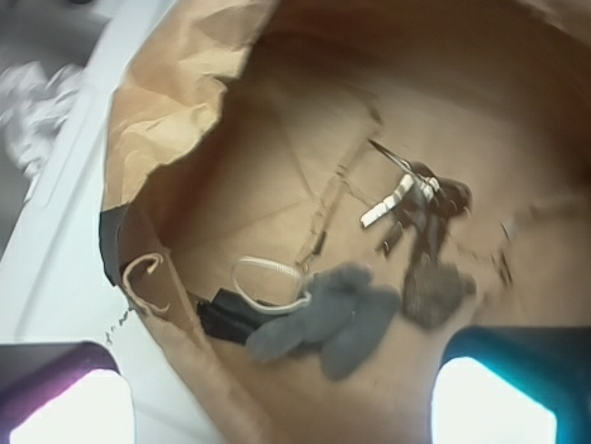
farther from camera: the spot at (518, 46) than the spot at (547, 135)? No
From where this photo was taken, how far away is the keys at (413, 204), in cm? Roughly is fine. 24 cm
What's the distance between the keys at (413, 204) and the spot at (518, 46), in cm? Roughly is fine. 10 cm
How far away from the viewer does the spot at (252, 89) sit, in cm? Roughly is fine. 25 cm
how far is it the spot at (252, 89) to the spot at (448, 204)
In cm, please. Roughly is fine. 13 cm
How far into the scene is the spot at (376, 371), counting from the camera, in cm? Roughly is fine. 23 cm
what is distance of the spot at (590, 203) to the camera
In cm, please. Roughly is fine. 24 cm
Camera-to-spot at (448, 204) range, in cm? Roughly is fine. 25 cm
